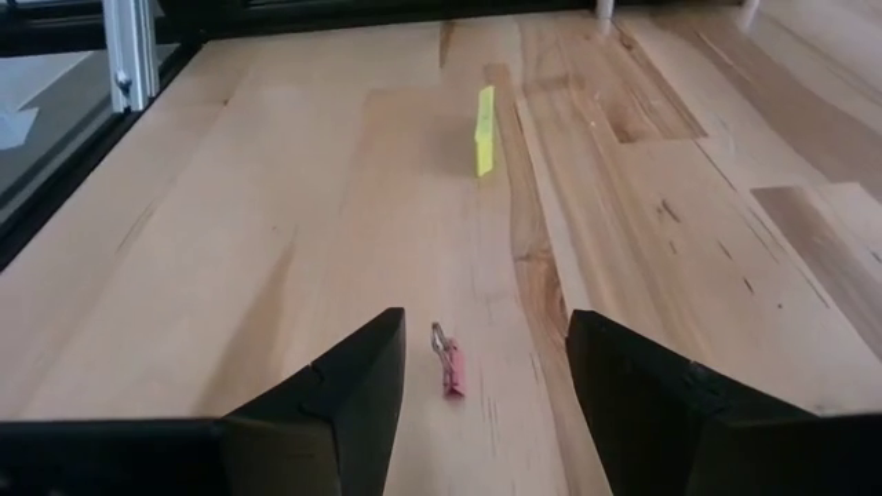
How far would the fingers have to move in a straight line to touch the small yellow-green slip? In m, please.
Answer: 0.140
